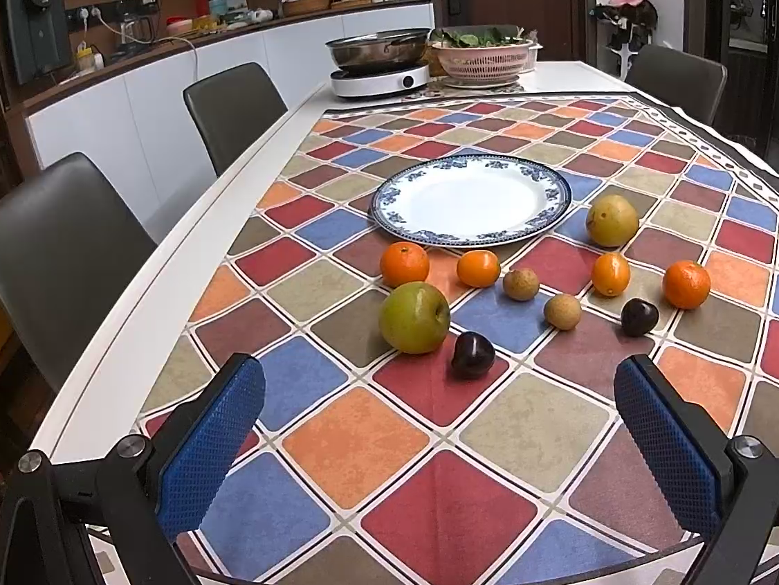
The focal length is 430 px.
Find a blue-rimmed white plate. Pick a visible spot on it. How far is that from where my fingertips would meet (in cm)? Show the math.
Where the fingertips would meet: pixel (438, 347), depth ≈ 13.1 cm
Blue-rimmed white plate: pixel (465, 199), depth ≈ 47.4 cm
Forward = object depth - fingertip depth = 47.4 - 13.1 = 34.3 cm
Right of the fingertips ≈ 2.9 cm
Down from the fingertips ≈ -7.7 cm
Distance = √(forward² + right² + down²) = √(34.3² + 2.9² + (-7.7)²) = 35.3 cm
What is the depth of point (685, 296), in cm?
28.0
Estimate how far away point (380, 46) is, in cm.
89.2
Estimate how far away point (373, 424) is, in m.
0.240
